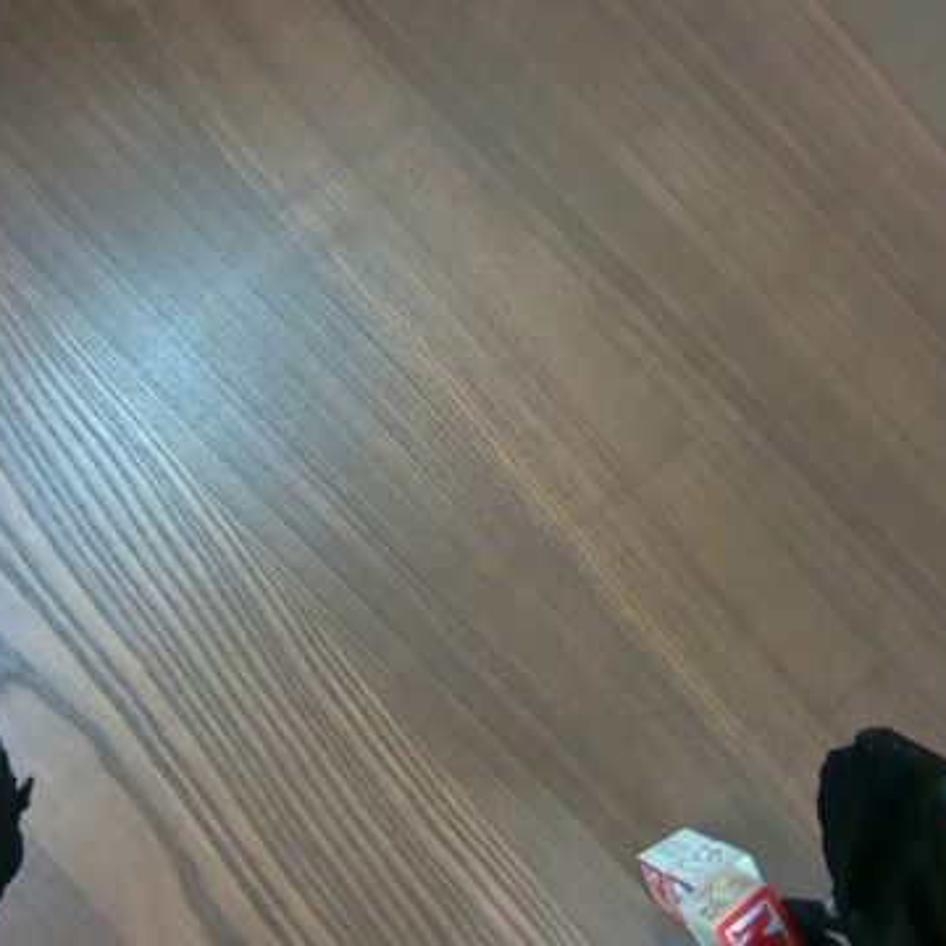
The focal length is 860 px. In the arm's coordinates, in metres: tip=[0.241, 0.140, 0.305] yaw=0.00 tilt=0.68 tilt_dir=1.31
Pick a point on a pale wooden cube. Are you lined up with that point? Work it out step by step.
Pale wooden cube: pixel (684, 857)
Where the gripper would land if lowered straight down: (289, 677)
Offset right in the image ≈ 0.185 m
Offset up in the image ≈ -0.083 m
Image right, in the arm's axes = (cos(yaw), sin(yaw)) = (cos(0.00), sin(0.00)) = (1.000, 0.000)
Image up, in the arm's axes = (-sin(yaw), cos(yaw)) = (0.000, 1.000)
Move = offset right × image right + offset up × image up = 0.185 × (1.000, 0.000) + (-0.083) × (0.000, 1.000) = (0.185, -0.083) m
Goal = tip + move = (0.241, 0.140) + (0.185, -0.083) = (0.426, 0.057) m
Length of the move = √(0.185² + (-0.083)²) = 0.203 m
Lined up (within 0.02 m)? 0.203 ≥ 0.02, so no
